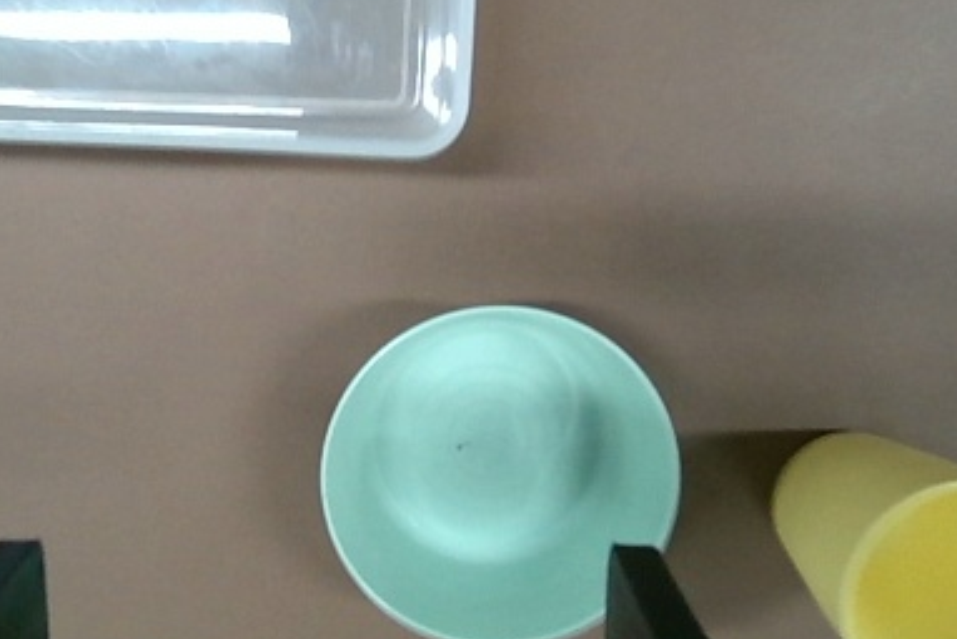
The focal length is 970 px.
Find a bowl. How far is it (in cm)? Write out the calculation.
Position in the image: (502, 479)
Edge pixels: (381, 610), (612, 343)
Apparent span = √((612 - 381)² + (610 - 343)²) = 353 px
True span ≈ 12.2 cm
Distance from the camera = focal length × true span / apparent span = 970 × 12.2 / 353 = 33.5 cm
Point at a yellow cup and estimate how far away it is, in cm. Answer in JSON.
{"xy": [953, 582], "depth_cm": 34.0}
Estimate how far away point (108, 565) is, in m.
0.37
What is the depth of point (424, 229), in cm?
35.9
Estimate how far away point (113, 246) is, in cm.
36.0
